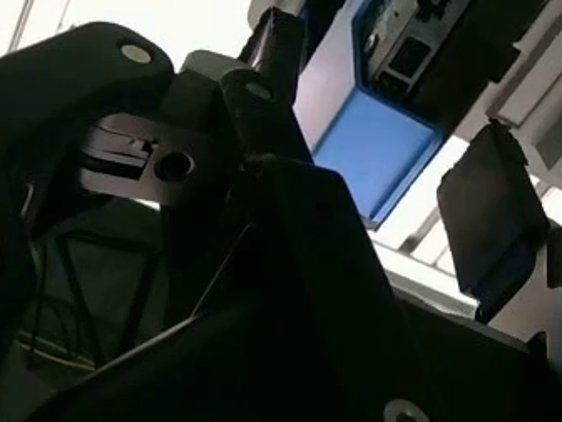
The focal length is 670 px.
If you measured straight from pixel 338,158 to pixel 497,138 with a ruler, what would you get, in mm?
Around 36 mm.
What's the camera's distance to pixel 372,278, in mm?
Around 80 mm.
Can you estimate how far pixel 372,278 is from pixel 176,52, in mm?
Around 243 mm.
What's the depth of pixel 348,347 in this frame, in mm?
Around 70 mm.
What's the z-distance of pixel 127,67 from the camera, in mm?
Around 99 mm.
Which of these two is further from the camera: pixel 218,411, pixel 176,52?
Pixel 176,52.
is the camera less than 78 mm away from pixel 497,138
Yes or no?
No.
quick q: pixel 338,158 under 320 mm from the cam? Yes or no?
Yes.
